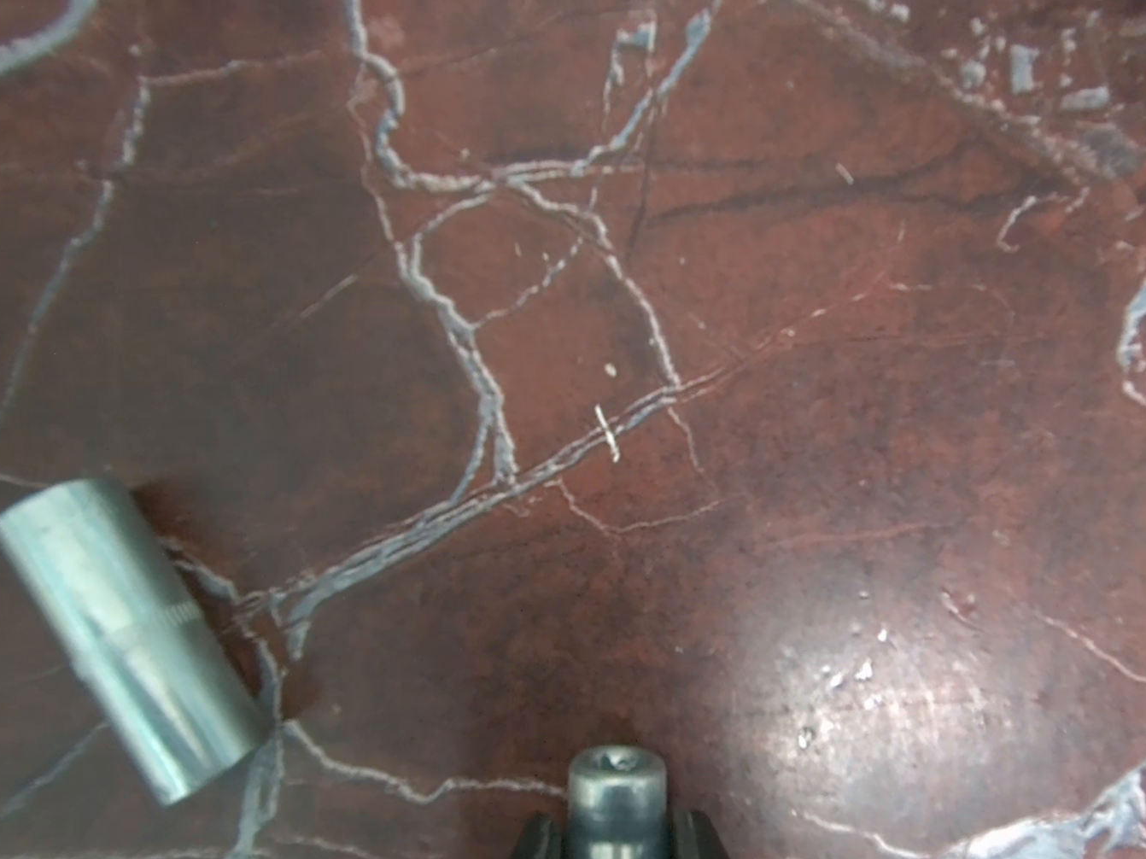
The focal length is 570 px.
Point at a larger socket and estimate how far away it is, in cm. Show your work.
Pixel: (128, 638)
Edge pixels: (44, 490), (222, 773)
Apparent size = sqrt((222 - 44)**2 + (773 - 490)**2) = 334 px
True size ~ 4.8 cm
Distance = focal length * true size / apparent size = 570 * 4.8 / 334 = 8.2 cm
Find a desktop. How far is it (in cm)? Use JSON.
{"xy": [773, 354], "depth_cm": 9.9}
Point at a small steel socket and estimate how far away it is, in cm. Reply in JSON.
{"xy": [614, 852], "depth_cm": 8.6}
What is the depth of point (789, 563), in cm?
10.0
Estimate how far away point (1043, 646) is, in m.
0.101
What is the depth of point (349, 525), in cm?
10.0
